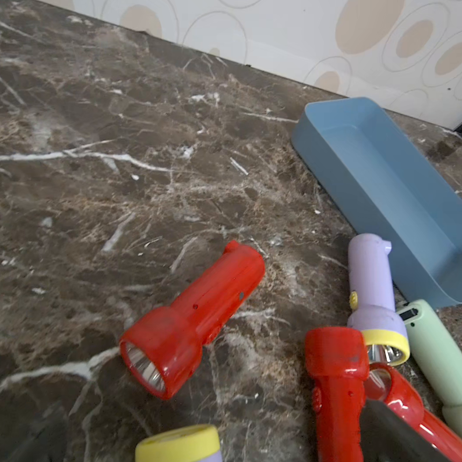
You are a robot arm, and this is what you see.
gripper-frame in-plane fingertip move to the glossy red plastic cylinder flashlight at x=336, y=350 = Right: 9.0 cm, then down: 7.2 cm
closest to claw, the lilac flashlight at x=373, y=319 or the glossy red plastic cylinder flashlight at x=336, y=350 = The glossy red plastic cylinder flashlight
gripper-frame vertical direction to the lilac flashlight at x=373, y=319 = Down
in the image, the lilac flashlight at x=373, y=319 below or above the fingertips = Above
